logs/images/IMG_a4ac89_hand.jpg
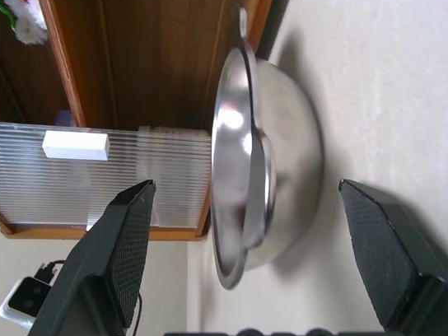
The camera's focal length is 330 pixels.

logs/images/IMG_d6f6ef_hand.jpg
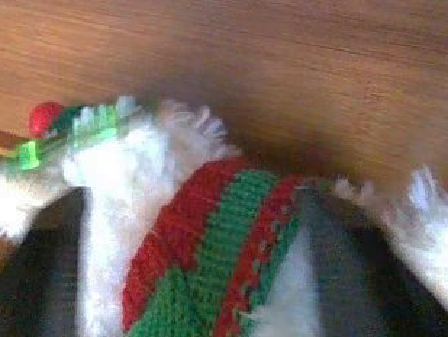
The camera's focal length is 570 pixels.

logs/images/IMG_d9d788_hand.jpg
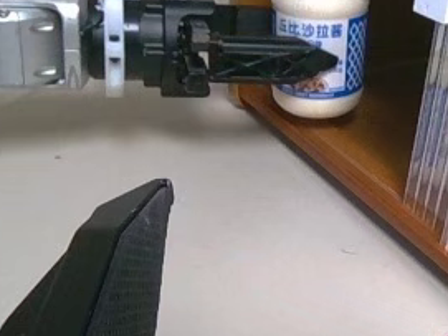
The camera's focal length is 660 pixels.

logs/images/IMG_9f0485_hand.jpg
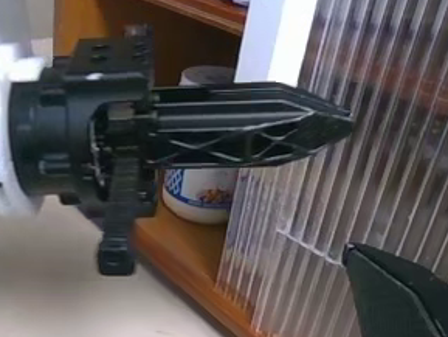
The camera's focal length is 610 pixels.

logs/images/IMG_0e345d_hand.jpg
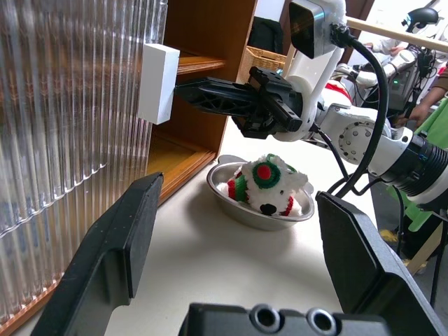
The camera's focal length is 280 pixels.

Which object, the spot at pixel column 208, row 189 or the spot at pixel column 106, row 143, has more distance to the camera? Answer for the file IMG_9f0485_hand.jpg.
Out of the spot at pixel column 208, row 189 and the spot at pixel column 106, row 143, the one further from the camera is the spot at pixel column 208, row 189.
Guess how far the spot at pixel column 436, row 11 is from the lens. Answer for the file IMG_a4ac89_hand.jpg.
The depth of the spot at pixel column 436, row 11 is 9.2cm.
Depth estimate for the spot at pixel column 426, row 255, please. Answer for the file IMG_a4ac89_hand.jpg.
The spot at pixel column 426, row 255 lies at roughly 6.9cm from the camera.
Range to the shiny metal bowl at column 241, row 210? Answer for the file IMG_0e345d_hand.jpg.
Relative to the camera, the shiny metal bowl at column 241, row 210 sits at a depth of 33.8cm.
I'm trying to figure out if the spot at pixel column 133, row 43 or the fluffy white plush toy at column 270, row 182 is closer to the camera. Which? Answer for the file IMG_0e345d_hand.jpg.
For the spot at pixel column 133, row 43 versus the fluffy white plush toy at column 270, row 182, closer to the camera is the spot at pixel column 133, row 43.
